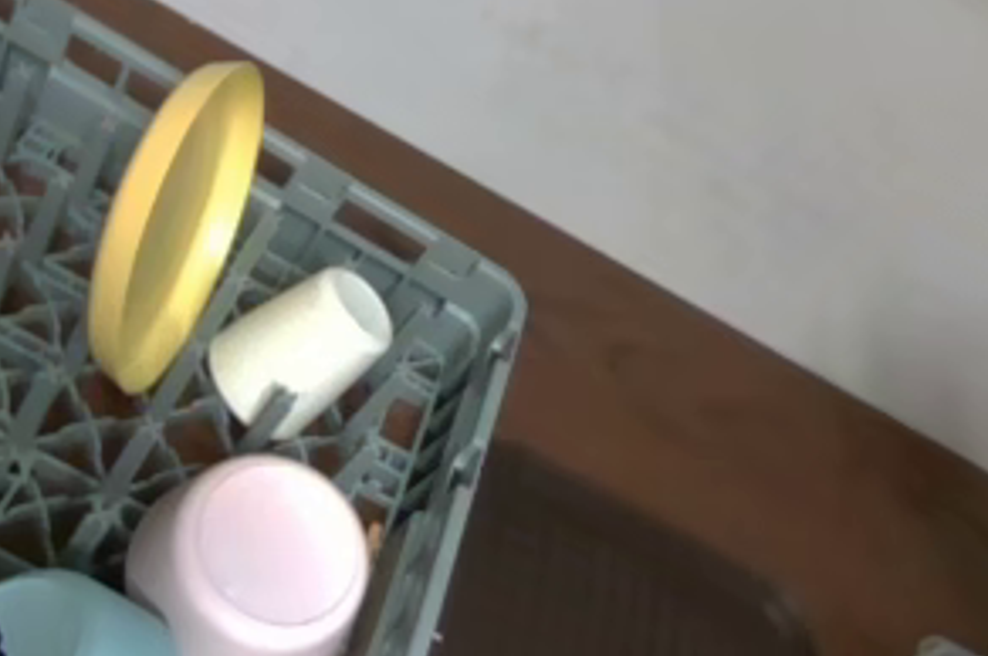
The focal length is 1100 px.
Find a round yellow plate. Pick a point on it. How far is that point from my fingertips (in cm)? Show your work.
Where the fingertips would meet: at (476, 654), depth ≈ 9.5 cm
Round yellow plate: at (191, 167), depth ≈ 55.6 cm
Ahead = object depth − fingertip depth = 55.6 − 9.5 = 46.1 cm
Right of the fingertips ≈ -14.9 cm
Down from the fingertips ≈ -8.3 cm
Straight-line distance = √(ahead² + right² + down²) = √(46.1² + (-14.9)² + (-8.3)²) = 49.2 cm
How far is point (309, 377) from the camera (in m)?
0.61
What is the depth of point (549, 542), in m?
0.73
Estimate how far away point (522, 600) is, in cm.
69.0
